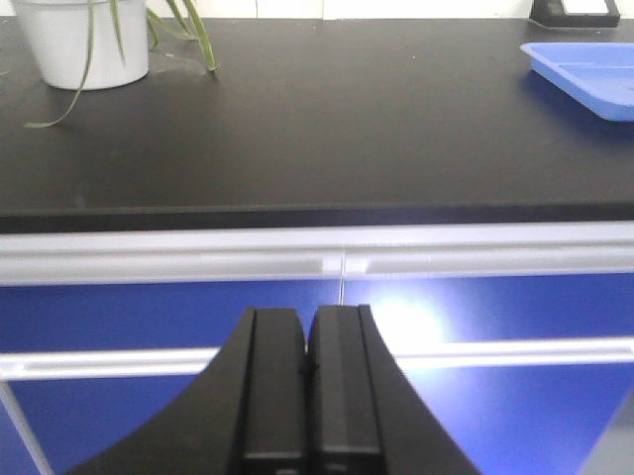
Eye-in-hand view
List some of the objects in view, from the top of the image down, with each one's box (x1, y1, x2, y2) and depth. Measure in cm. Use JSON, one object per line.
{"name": "white plant pot", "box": [12, 0, 149, 89], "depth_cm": 60.1}
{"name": "blue plastic tray", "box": [521, 43, 634, 122], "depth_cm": 72.3}
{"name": "black device", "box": [67, 306, 480, 475], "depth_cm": 8.8}

